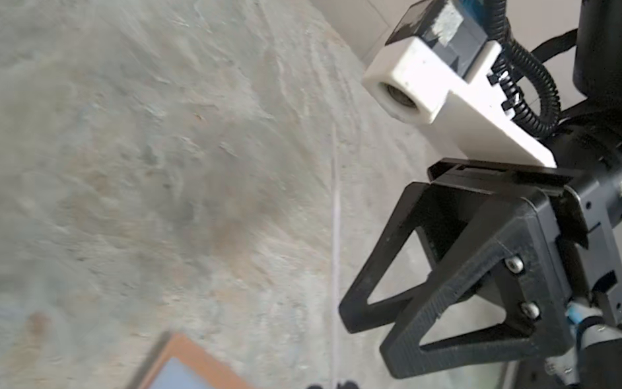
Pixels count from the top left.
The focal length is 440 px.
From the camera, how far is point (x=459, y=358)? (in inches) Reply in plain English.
Roughly 7.2 in.

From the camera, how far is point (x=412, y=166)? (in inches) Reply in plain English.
Roughly 22.8 in.

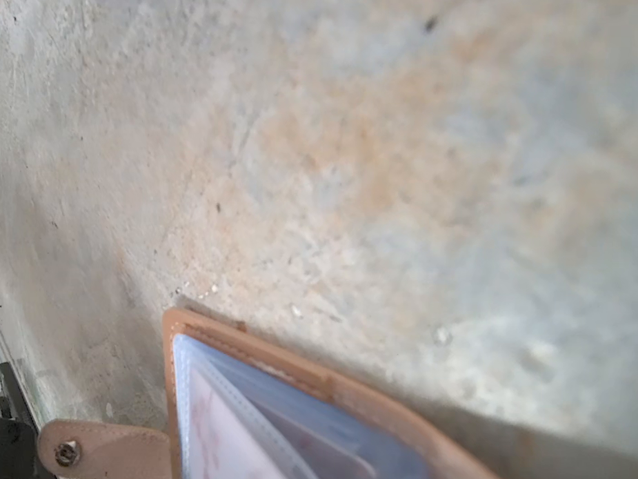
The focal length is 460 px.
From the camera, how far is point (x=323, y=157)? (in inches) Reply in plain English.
Roughly 3.0 in.

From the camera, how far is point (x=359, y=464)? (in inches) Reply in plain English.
Roughly 2.7 in.

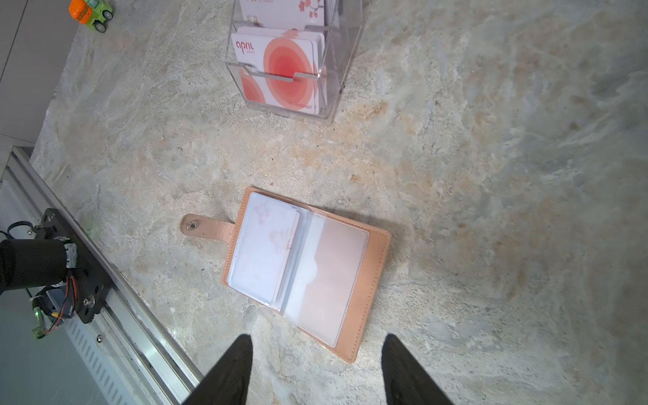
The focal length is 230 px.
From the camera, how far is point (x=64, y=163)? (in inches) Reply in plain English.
Roughly 15.6 in.

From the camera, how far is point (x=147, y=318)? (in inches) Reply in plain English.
Roughly 11.4 in.

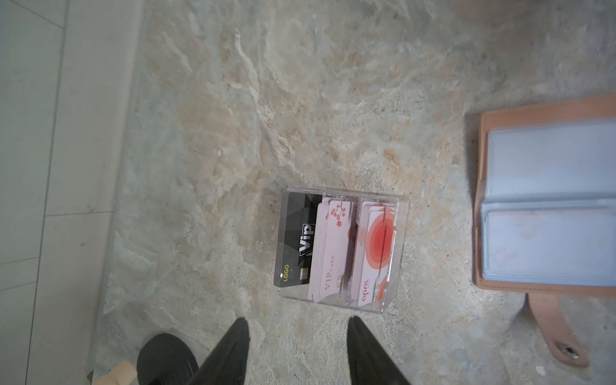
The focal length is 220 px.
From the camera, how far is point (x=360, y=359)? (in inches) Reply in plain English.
Roughly 2.9 in.

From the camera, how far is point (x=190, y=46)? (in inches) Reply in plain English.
Roughly 11.5 in.

